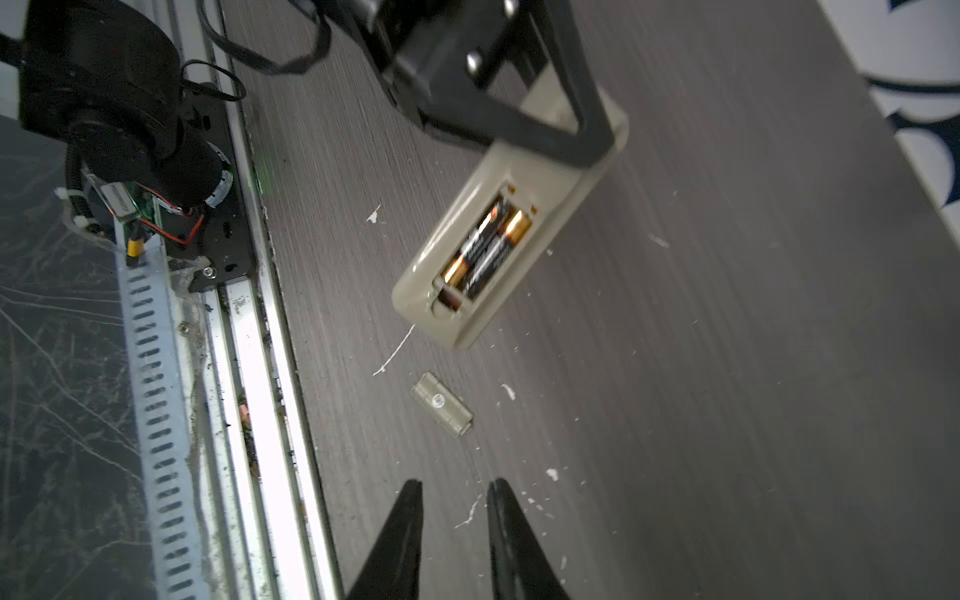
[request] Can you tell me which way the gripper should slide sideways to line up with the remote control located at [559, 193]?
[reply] right
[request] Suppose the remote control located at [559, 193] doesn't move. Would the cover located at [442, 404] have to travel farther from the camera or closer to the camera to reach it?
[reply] closer
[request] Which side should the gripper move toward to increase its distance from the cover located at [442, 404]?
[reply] right
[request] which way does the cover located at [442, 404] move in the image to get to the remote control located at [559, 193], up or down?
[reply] up
